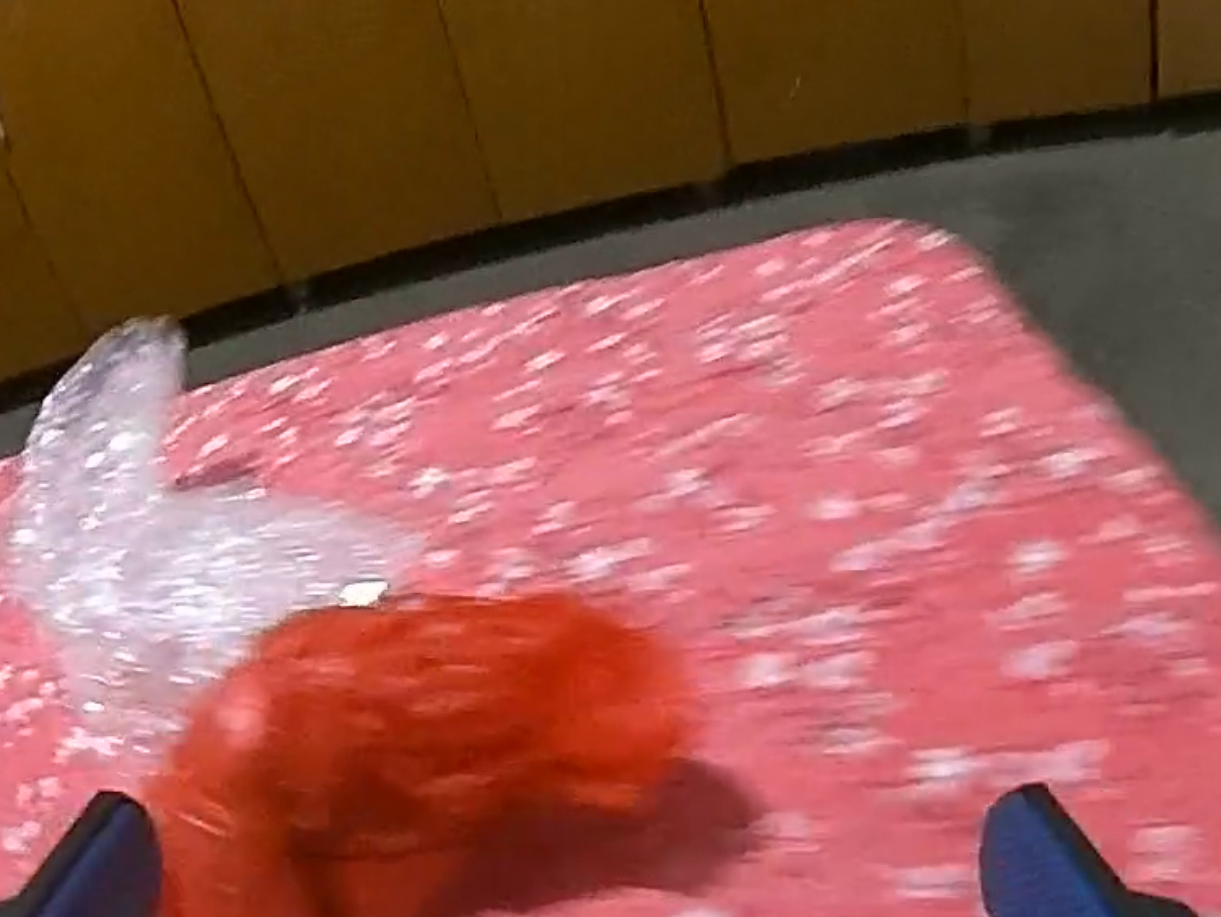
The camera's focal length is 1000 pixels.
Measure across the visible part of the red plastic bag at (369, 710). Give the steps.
True span ~ 6.1 cm
Opposite edges: (315, 611), (460, 877)
Span in pixels = sqrt((460 - 315)**2 + (877 - 611)**2) = 303 px
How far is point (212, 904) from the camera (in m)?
0.172
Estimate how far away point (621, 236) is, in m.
1.569
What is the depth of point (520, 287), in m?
1.527
